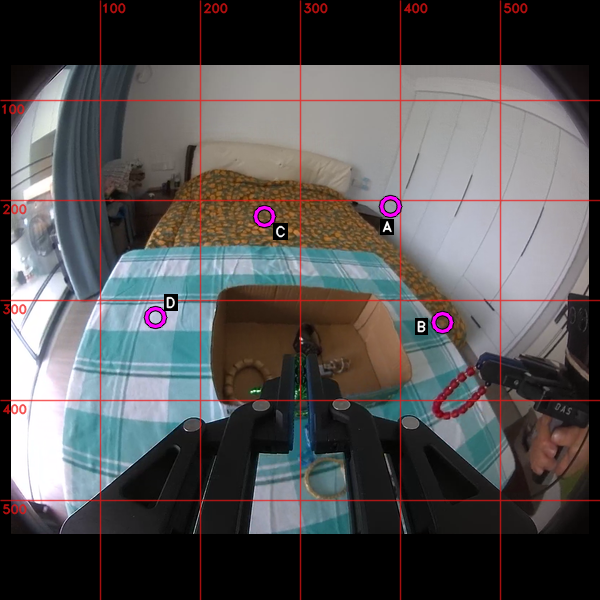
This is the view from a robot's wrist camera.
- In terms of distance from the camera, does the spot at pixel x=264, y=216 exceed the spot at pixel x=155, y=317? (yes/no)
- Yes
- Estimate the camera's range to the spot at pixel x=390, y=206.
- 8.1 ft
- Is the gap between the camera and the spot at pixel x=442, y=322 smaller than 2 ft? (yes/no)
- No
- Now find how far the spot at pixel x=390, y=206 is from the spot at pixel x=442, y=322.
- 6.5 ft
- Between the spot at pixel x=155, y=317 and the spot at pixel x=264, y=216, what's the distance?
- 4.5 ft
